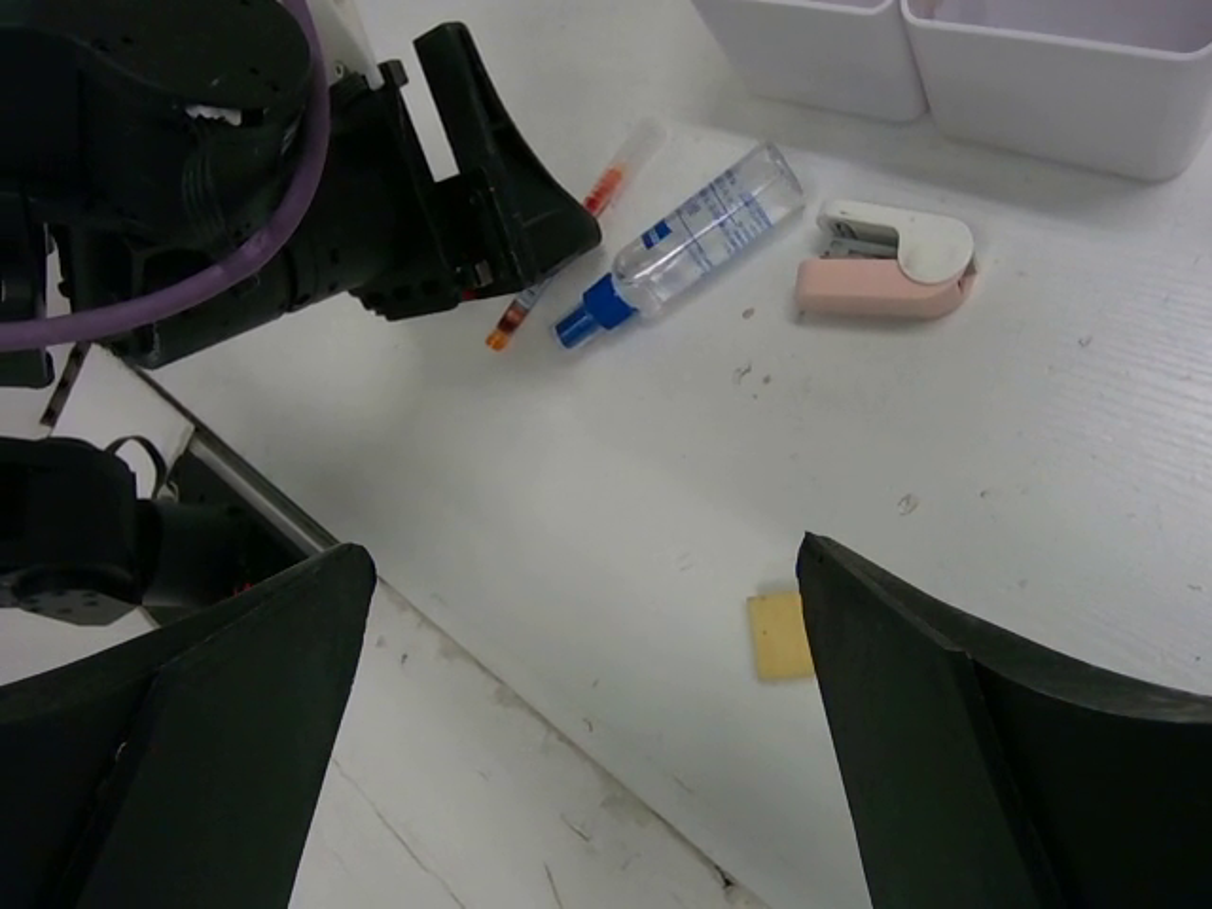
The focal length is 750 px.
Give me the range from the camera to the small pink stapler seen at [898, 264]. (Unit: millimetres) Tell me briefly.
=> It's about 277 millimetres away.
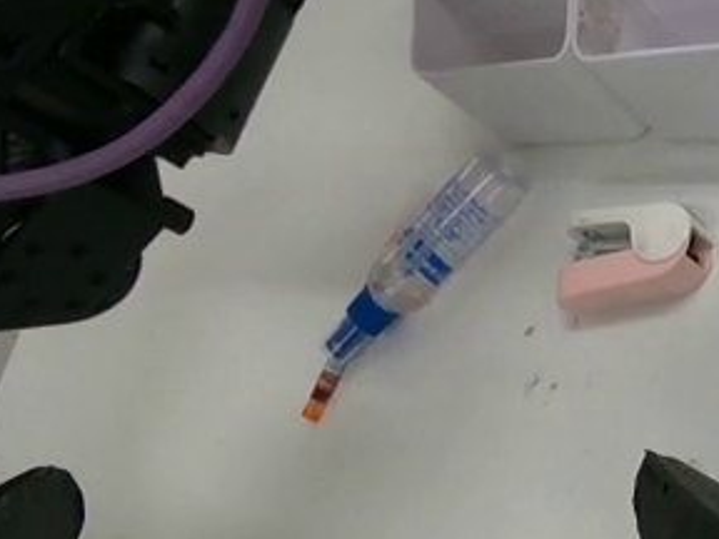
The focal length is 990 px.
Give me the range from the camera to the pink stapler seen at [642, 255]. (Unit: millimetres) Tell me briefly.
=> It's about 395 millimetres away.
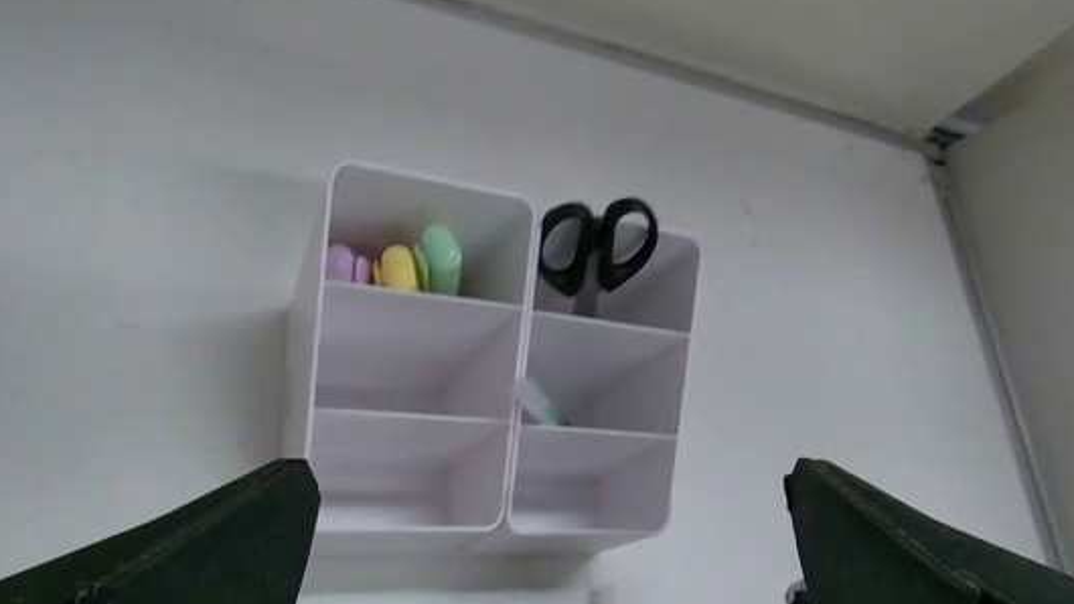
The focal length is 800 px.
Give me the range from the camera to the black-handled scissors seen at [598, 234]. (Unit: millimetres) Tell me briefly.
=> It's about 394 millimetres away.
